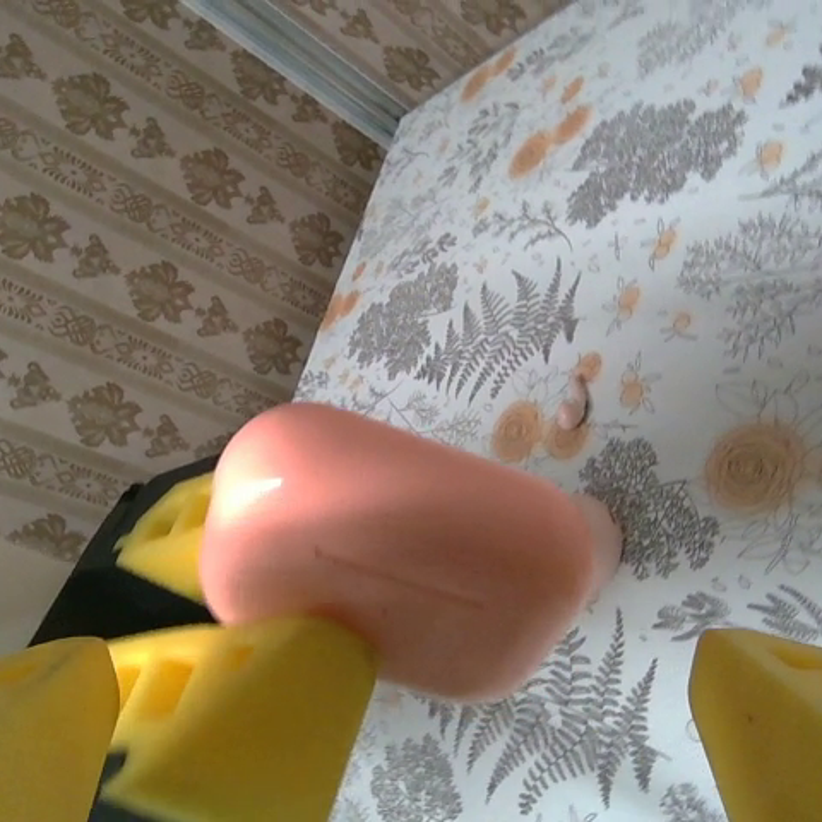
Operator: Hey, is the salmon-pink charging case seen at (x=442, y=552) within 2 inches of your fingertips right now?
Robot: yes
